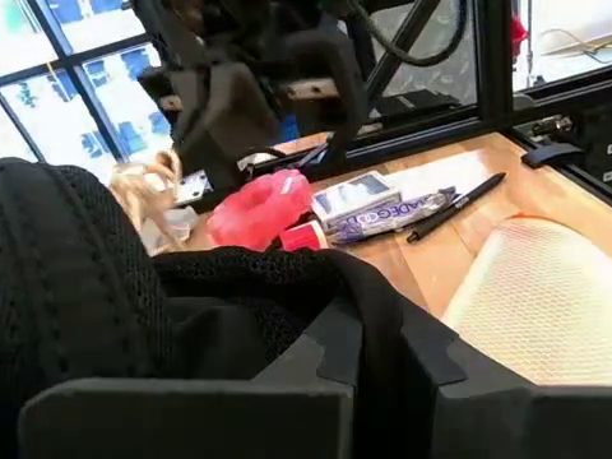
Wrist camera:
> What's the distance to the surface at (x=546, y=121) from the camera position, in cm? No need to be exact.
Around 51 centimeters
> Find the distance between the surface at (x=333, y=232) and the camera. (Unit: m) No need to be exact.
Around 0.43 meters
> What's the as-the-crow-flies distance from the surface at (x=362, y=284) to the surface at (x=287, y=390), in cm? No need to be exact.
Around 6 centimeters
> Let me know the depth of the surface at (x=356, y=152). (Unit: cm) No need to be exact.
Around 56 centimeters
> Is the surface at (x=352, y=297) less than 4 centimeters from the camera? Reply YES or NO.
NO
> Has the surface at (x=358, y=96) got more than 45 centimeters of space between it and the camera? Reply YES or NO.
NO
